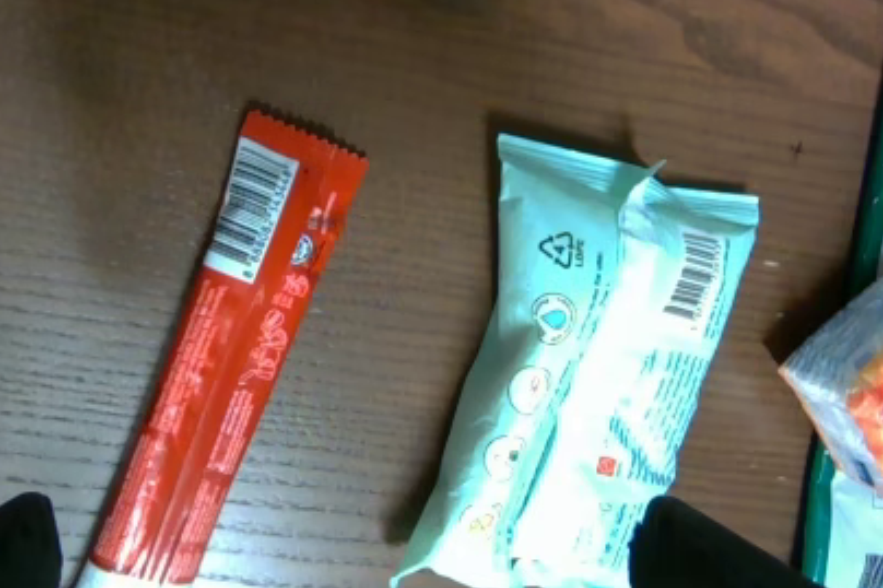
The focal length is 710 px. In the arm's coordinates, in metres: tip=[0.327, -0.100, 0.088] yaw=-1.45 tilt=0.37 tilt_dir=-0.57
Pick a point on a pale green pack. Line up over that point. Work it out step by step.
Pale green pack: pixel (624, 250)
Going straight down, the gripper lands at: (250, 355)
Error right in the picture ~ 0.093 m
Error up in the picture ~ 0.028 m
Picture right, in the arm's axes = (cos(yaw), sin(yaw)) = (cos(-1.45), sin(-1.45)) = (0.121, -0.993)
Picture up, in the arm's axes = (-sin(yaw), cos(yaw)) = (0.993, 0.121)
Move = error right * picture right + error up * picture up = 0.093 * (0.121, -0.993) + 0.028 * (0.993, 0.121) = (0.039, -0.089) m
Target = tip + move = (0.327, -0.100) + (0.039, -0.089) = (0.366, -0.189) m
Distance to move = sqrt(0.039**2 + (-0.089)**2) = 0.097 m
Already lined up (within 0.02 m)? 0.097 >= 0.02, so no
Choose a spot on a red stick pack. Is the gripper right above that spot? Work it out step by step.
Red stick pack: pixel (298, 175)
Going straight down, the gripper lands at: (250, 355)
Error right in the picture ~ 0.012 m
Error up in the picture ~ 0.045 m
Picture right, in the arm's axes = (cos(yaw), sin(yaw)) = (cos(-1.45), sin(-1.45)) = (0.121, -0.993)
Picture up, in the arm's axes = (-sin(yaw), cos(yaw)) = (0.993, 0.121)
Move = error right * picture right + error up * picture up = 0.012 * (0.121, -0.993) + 0.045 * (0.993, 0.121) = (0.046, -0.006) m
Target = tip + move = (0.327, -0.100) + (0.046, -0.006) = (0.373, -0.106) m
Distance to move = sqrt(0.046**2 + (-0.006)**2) = 0.046 m
Lined up (within 0.02 m)? 0.046 >= 0.02, so no
